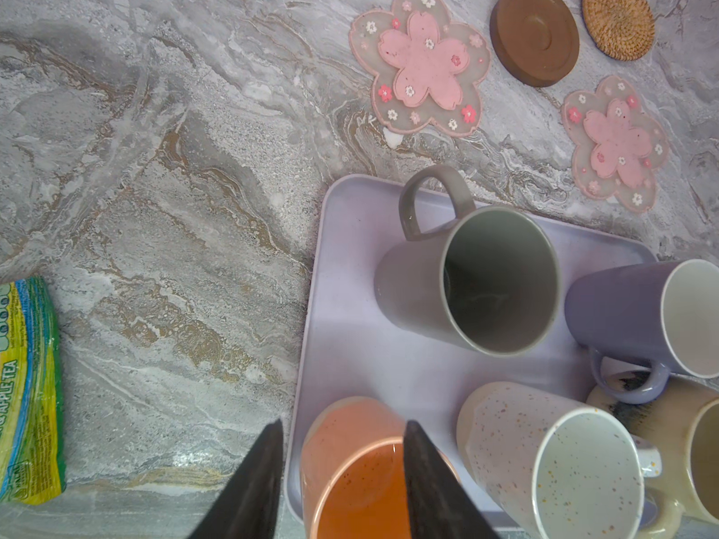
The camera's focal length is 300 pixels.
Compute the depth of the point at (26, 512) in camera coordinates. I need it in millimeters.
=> 197 millimeters.
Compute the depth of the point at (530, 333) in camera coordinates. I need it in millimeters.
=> 185 millimeters.
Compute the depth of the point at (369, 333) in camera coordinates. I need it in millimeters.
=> 269 millimeters.
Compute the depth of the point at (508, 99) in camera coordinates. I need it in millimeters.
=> 337 millimeters.
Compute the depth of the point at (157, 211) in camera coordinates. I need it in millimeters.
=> 234 millimeters.
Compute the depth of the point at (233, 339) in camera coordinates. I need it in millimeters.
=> 241 millimeters.
